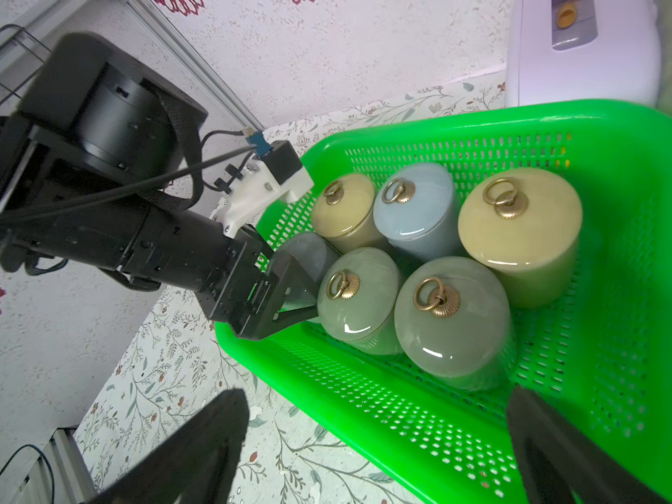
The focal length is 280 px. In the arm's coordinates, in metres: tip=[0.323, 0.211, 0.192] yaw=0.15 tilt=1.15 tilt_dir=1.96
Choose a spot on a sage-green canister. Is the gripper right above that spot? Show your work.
Sage-green canister: at (356, 296)
Where the gripper would land: (478, 439)
Error right in the image ≈ -0.063 m
Error up in the image ≈ 0.088 m
Image right, in the arm's axes = (cos(yaw), sin(yaw)) = (cos(0.15), sin(0.15)) = (0.989, 0.149)
Image up, in the arm's axes = (-sin(yaw), cos(yaw)) = (-0.149, 0.989)
Move = error right * image right + error up * image up = -0.063 * (0.989, 0.149) + 0.088 * (-0.149, 0.989) = (-0.075, 0.078) m
New position = tip + move = (0.323, 0.211) + (-0.075, 0.078) = (0.248, 0.289) m
Length of the move = sqrt((-0.075)^2 + 0.078^2) = 0.108 m
Lined up (within 0.02 m)? 0.108 >= 0.02, so no
